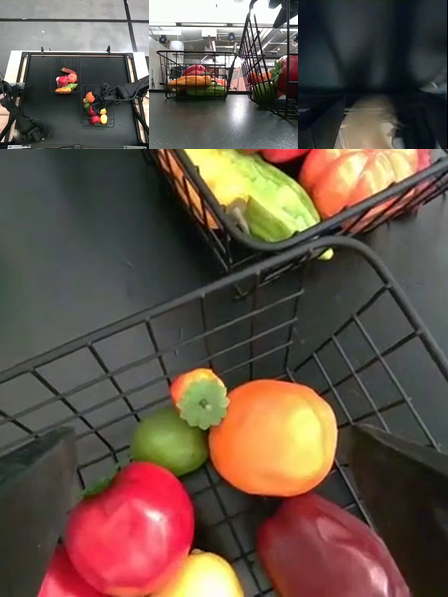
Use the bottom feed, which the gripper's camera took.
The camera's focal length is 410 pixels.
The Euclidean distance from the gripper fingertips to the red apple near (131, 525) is 0.114 meters.
